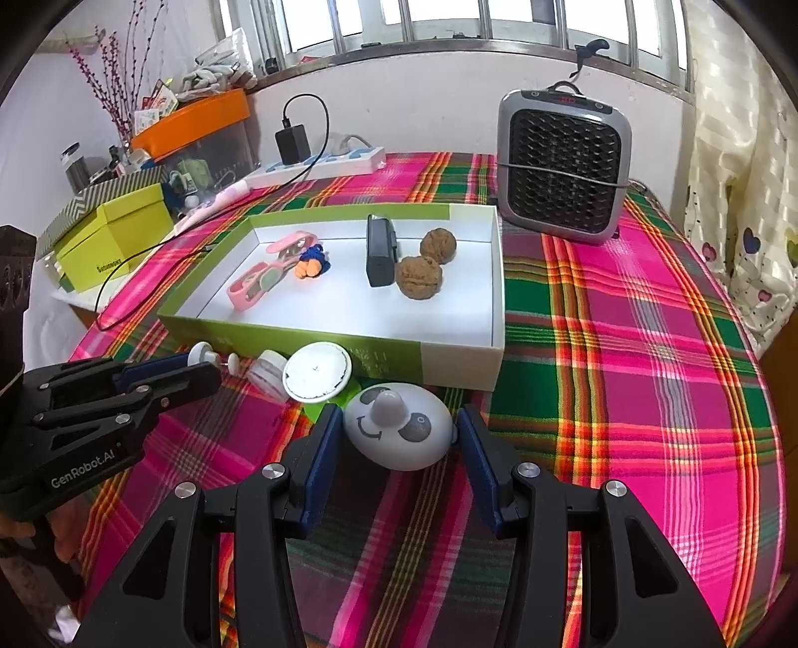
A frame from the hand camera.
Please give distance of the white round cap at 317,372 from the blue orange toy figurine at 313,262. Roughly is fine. Just about 12 cm.
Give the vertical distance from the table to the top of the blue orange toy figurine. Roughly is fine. It reaches 2 cm.
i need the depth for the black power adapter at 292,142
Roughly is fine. It's roughly 41 cm from the lens.
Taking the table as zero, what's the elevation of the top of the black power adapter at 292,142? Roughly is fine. It reaches 9 cm.
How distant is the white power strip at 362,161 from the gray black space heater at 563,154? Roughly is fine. ~30 cm
